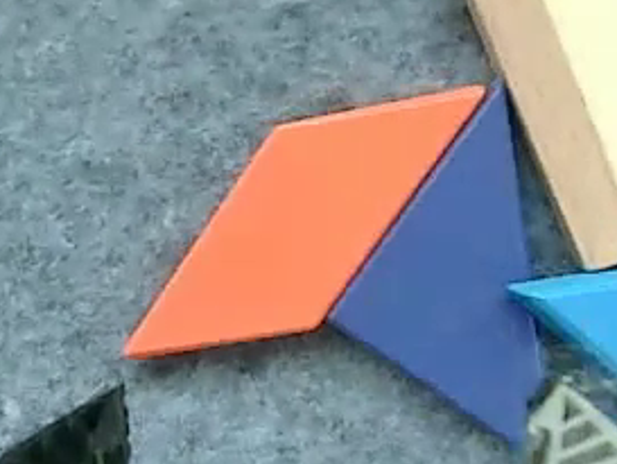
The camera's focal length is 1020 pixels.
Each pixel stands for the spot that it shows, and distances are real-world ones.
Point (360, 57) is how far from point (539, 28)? About 29mm.
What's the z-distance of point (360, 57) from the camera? The depth is 177mm.
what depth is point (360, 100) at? It's about 178mm away.
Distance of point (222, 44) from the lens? Estimated at 176mm.
